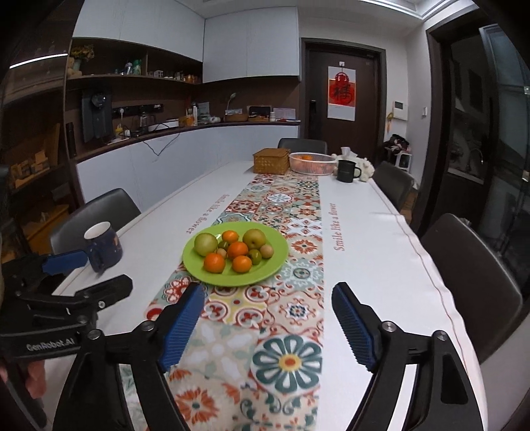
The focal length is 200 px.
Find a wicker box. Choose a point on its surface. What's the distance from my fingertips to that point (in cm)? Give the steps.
Where the fingertips would meet: at (269, 284), depth ≈ 12.9 cm
Wicker box: at (269, 160), depth ≈ 94.8 cm
Ahead = object depth - fingertip depth = 94.8 - 12.9 = 81.9 cm
Right of the fingertips ≈ 0.5 cm
Down from the fingertips ≈ -36.0 cm
Distance = sqrt(ahead^2 + right^2 + down^2) = sqrt(81.9^2 + 0.5^2 + (-36.0)^2) = 89.5 cm
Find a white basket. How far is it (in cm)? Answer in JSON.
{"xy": [321, 163], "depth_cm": 92.8}
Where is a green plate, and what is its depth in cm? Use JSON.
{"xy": [267, 267], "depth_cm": 37.4}
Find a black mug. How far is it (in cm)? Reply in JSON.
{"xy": [103, 250], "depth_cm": 34.5}
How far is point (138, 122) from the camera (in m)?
1.325
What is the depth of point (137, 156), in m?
1.032
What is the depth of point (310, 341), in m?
0.254
